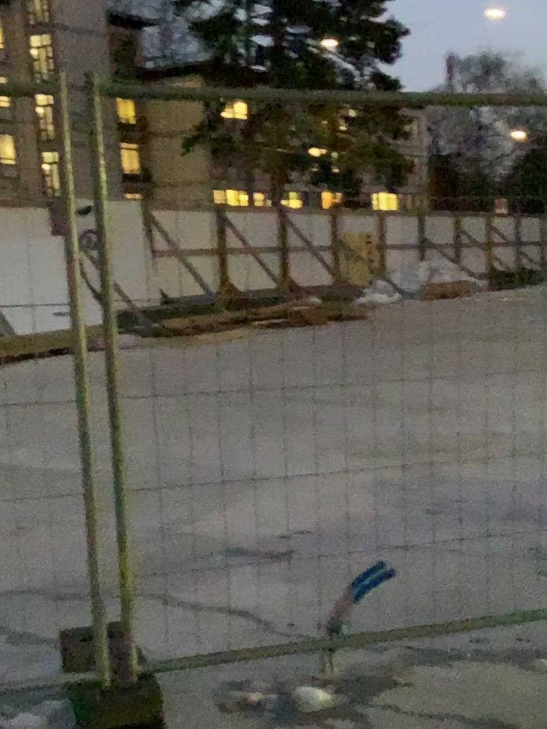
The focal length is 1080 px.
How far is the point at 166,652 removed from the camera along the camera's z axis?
12.8 ft

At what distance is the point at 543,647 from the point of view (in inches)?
153

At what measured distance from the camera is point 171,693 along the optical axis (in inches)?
141

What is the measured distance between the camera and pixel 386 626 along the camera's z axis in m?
4.14

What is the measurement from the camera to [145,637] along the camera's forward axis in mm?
3981
